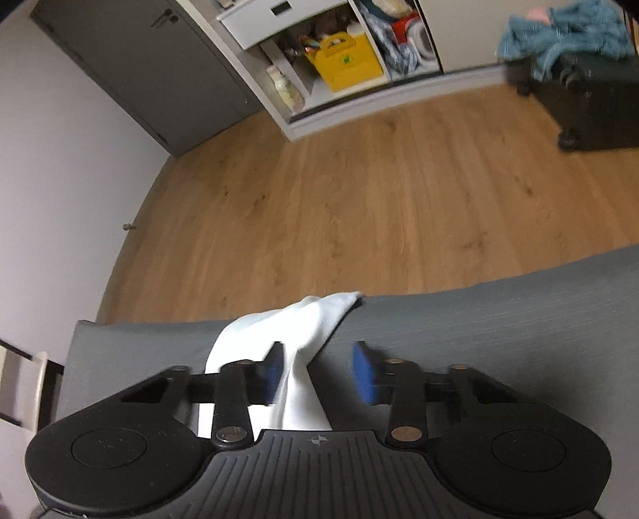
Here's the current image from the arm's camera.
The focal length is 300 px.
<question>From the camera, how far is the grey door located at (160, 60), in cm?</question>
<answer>135.6 centimeters.</answer>
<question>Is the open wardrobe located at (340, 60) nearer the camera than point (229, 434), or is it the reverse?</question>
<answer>Point (229, 434).</answer>
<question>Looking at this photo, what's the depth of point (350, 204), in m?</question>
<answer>1.008 meters.</answer>
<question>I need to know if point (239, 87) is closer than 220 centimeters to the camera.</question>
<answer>Yes.</answer>
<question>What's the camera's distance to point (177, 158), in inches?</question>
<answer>82.5 inches.</answer>
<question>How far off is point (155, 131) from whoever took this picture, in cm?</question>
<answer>187.1 centimeters.</answer>
